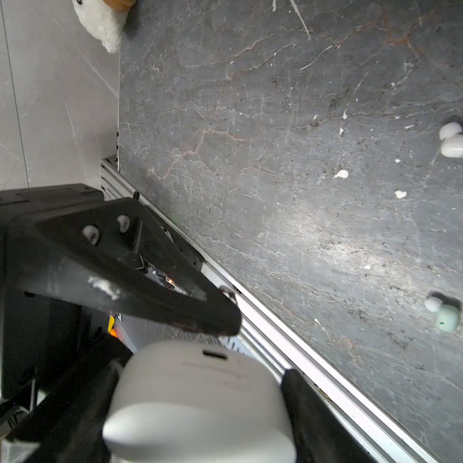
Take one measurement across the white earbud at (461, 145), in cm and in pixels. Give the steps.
True size ≈ 2.1 cm
Edge pixels: (461, 126), (461, 157)
Size in pixels = 157 - 126 = 31 px
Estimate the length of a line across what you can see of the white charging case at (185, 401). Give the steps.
True size ≈ 5.1 cm
Edge pixels: (111, 401), (283, 401)
Size in pixels = 283 - 111 = 172 px
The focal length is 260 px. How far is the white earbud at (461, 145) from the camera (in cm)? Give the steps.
Depth = focal length × true size / size in pixels = 260 × 2.1 / 31 = 17.6 cm
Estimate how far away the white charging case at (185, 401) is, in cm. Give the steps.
Depth = focal length × true size / size in pixels = 260 × 5.1 / 172 = 7.7 cm
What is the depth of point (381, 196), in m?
0.238
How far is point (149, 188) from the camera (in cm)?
53.8
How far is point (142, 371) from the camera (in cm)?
8.0
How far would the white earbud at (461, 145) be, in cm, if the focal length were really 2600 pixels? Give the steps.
Depth = focal length × true size / size in pixels = 2600 × 2.1 / 31 = 176.1 cm
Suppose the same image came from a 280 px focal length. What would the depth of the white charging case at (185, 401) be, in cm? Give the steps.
Depth = focal length × true size / size in pixels = 280 × 5.1 / 172 = 8.3 cm
